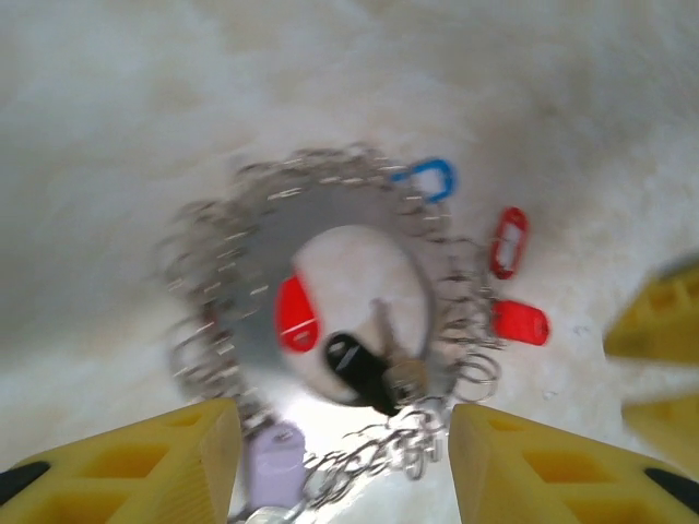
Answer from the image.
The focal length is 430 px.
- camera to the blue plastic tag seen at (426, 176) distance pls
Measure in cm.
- 24.2cm.
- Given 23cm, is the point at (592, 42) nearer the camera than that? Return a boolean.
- False
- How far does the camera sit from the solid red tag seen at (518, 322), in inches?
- 9.8in.
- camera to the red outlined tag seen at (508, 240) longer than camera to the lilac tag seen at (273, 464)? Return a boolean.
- True
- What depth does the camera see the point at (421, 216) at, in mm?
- 236mm.
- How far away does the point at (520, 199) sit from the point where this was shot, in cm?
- 27.2cm.
